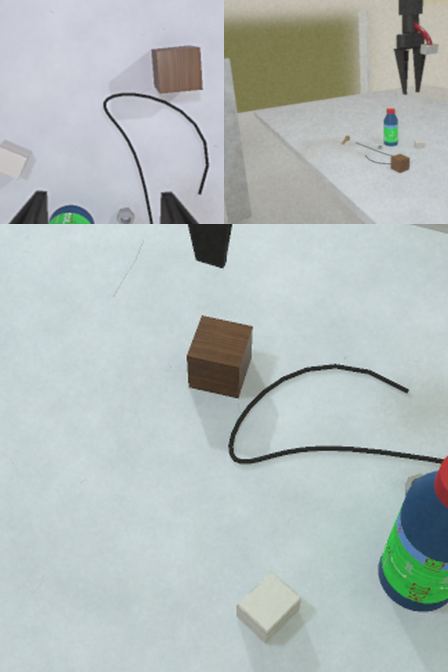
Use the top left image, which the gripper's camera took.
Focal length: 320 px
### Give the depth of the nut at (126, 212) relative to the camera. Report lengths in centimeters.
Roughly 34.8 centimeters.

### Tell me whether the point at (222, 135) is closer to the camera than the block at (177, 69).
Nope

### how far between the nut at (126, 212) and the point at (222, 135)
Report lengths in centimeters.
12.5 centimeters or so.

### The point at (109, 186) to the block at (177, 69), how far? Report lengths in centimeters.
approx 14.5 centimeters

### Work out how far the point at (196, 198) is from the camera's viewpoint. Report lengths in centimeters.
35.4 centimeters.

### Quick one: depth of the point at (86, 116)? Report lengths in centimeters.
It's roughly 33.1 centimeters from the lens.

